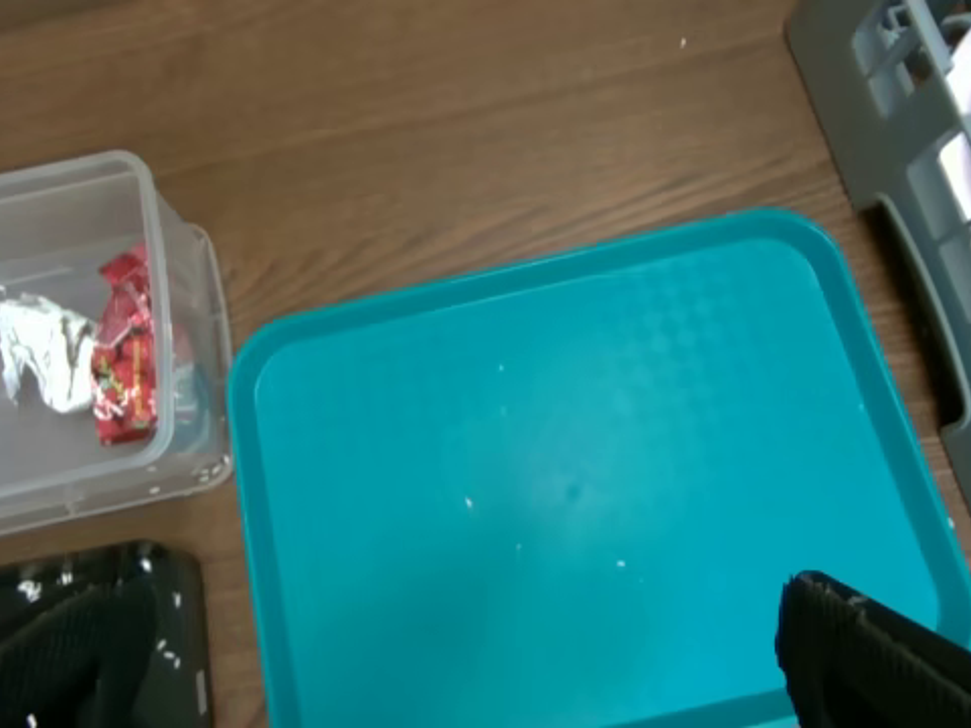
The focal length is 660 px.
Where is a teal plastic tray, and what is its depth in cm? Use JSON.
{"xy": [577, 437], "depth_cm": 41.8}
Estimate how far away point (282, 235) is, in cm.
47.0
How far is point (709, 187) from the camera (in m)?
0.458
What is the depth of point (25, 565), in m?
0.417
